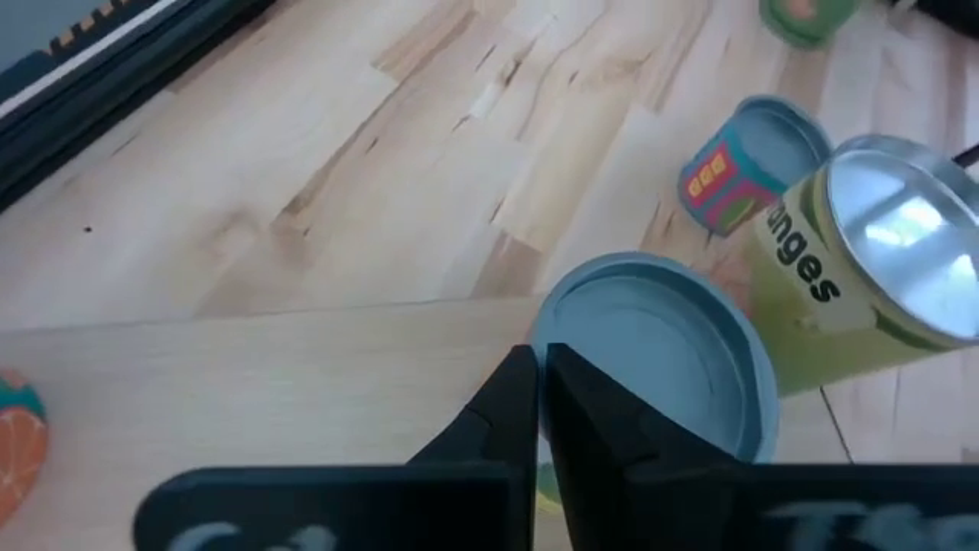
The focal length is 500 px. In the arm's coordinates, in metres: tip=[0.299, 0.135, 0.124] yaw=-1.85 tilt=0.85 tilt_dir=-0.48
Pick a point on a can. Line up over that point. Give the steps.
Can: at (770, 146)
Going straight down, the gripper lands at: (452, 453)
Offset right in the image ≈ 0.167 m
Offset up in the image ≈ 0.164 m
Image right, in the arm's axes = (cos(yaw), sin(yaw)) = (cos(-1.85), sin(-1.85)) = (-0.276, -0.961)
Image up, in the arm's axes = (-sin(yaw), cos(yaw)) = (0.961, -0.276)
Move = offset right × image right + offset up × image up = 0.167 × (-0.276, -0.961) + 0.164 × (0.961, -0.276) = (0.112, -0.206) m
New position = tip + move = (0.299, 0.135) + (0.112, -0.206) = (0.411, -0.071) m
Distance to move = √(0.112² + (-0.206)²) = 0.234 m
Already lined up (within 0.02 m)? 0.234 ≥ 0.02, so no
